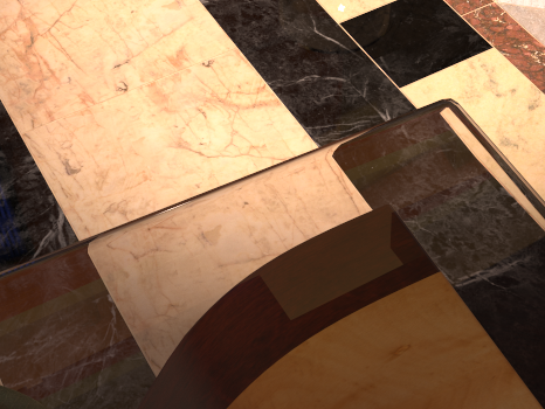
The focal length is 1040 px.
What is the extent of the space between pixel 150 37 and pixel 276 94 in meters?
0.33

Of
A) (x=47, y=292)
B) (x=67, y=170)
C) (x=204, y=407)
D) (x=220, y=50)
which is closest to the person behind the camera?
(x=204, y=407)

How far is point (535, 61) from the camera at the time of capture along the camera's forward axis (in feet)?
7.20

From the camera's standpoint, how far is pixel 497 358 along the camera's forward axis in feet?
3.89

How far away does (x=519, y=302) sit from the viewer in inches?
48.5

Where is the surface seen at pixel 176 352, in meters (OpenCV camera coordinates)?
(-0.11, 0.17, 1.20)

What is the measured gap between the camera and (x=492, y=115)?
210cm

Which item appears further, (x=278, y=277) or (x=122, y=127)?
(x=122, y=127)

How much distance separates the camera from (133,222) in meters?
1.32

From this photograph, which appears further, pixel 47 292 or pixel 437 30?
pixel 437 30

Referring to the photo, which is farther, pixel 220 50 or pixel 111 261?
pixel 220 50

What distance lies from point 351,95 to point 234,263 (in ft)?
3.09

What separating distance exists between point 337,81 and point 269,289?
997 millimetres

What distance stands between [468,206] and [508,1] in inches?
44.4

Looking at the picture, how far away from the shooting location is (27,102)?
215 cm

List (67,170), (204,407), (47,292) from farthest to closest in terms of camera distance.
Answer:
(67,170), (47,292), (204,407)

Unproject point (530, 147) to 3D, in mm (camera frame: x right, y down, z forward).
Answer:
(506, -112, 2040)

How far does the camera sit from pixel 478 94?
2137 mm

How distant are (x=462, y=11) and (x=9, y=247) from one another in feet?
3.65

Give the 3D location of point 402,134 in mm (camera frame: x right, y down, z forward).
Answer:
(177, -95, 1405)

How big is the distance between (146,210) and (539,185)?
75 centimetres

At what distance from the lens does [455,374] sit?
117cm

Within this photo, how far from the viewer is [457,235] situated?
1.30 metres
